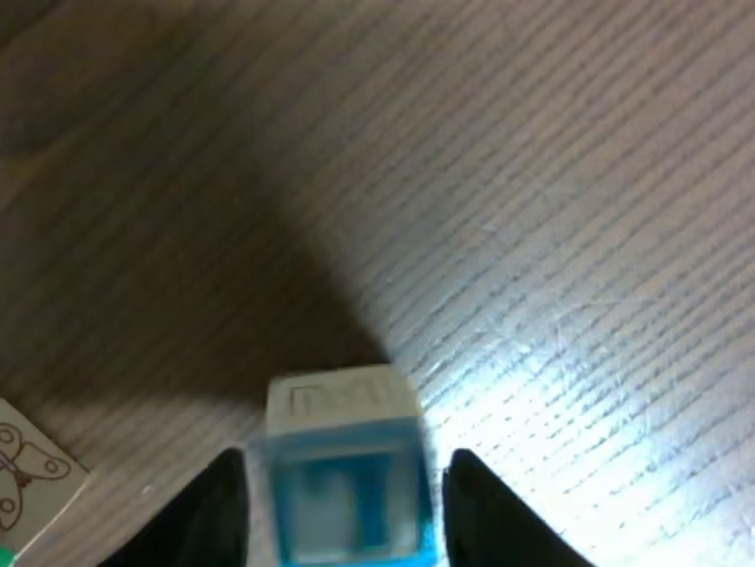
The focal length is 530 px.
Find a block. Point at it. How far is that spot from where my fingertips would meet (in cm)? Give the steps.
Where the fingertips would meet: at (336, 479), depth ≈ 9.5 cm
Block: at (346, 462), depth ≈ 8.8 cm
Forward = object depth - fingertip depth = 8.8 - 9.5 = -0.7 cm
Right of the fingertips ≈ 0.2 cm
Down from the fingertips ≈ -0.5 cm
Distance = √(forward² + right² + down²) = √((-0.7)² + 0.2² + (-0.5)²) = 0.9 cm
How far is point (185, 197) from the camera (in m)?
0.12
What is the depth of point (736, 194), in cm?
11.9
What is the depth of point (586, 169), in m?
0.12
